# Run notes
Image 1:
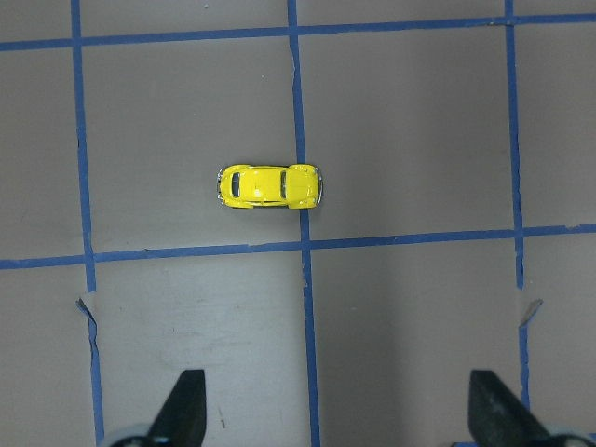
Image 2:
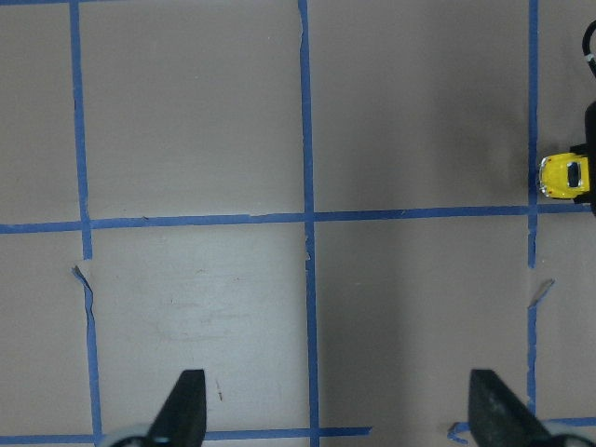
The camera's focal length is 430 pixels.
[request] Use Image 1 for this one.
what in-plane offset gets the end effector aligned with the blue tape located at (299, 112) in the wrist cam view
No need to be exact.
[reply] Translate 14 millimetres to the left and 148 millimetres up.
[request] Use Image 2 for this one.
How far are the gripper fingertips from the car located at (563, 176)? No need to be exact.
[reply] Distance is 371 millimetres.
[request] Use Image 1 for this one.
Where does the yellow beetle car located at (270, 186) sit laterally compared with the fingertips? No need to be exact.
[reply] Around 44 millimetres to the left.
